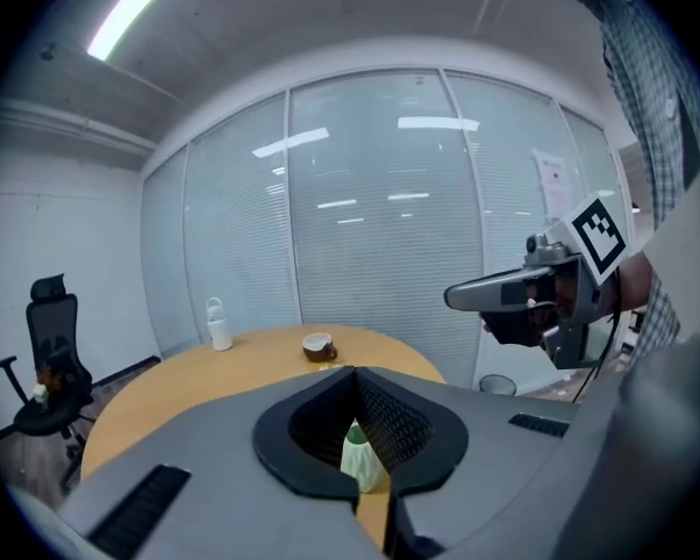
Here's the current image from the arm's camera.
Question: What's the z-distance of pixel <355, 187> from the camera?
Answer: It's about 89.8 centimetres away.

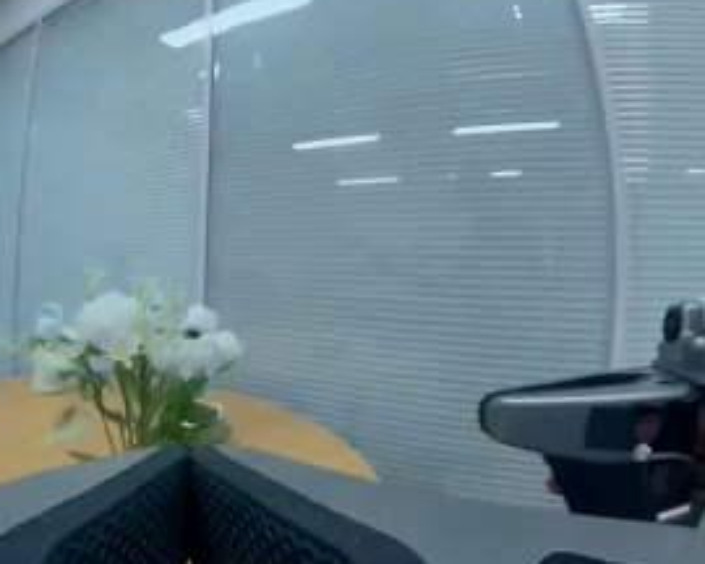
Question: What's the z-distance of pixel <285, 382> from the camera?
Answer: It's about 109.1 centimetres away.

